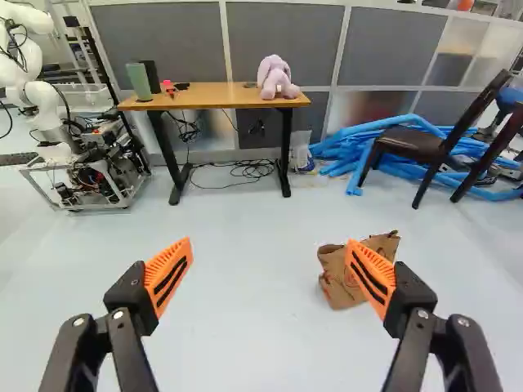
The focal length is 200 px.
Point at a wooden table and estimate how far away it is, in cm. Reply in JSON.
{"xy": [214, 98], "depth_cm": 116.3}
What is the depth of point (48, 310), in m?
0.912
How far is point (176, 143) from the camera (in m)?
1.760
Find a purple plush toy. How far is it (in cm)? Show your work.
Position in the image: (277, 77)
Endpoints: (267, 56), (281, 95)
Apparent span = √((281 − 267)² + (95 − 56)²) = 41 px
Actual span ≈ 23.6 cm
Depth = focal length × actual span / apparent span = 200 × 23.6 / 41 = 115.1 cm
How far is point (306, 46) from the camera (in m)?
1.399
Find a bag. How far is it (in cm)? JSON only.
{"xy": [339, 286], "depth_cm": 87.7}
